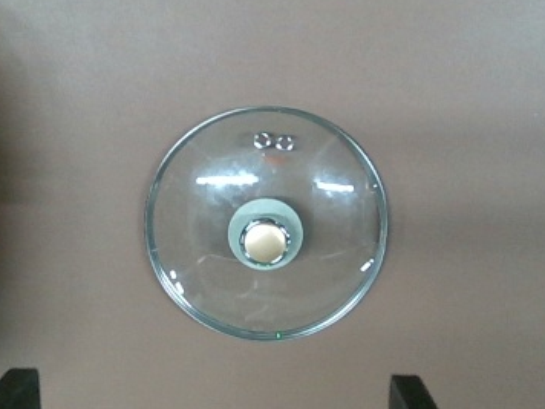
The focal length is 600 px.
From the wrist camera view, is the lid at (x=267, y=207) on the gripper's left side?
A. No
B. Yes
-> A
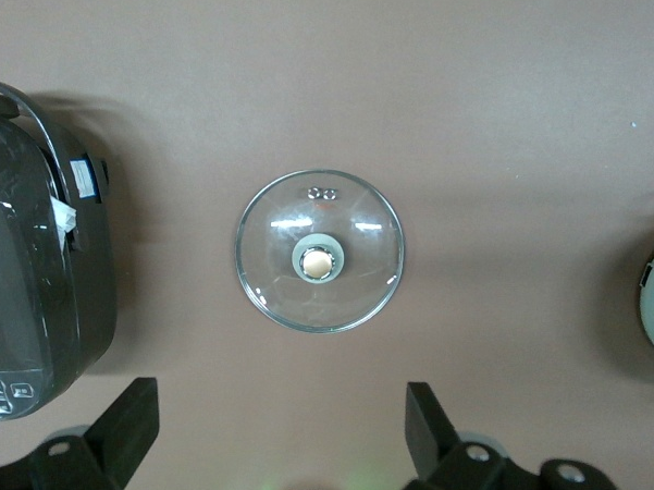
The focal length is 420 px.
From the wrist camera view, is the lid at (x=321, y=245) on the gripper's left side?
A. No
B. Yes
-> A
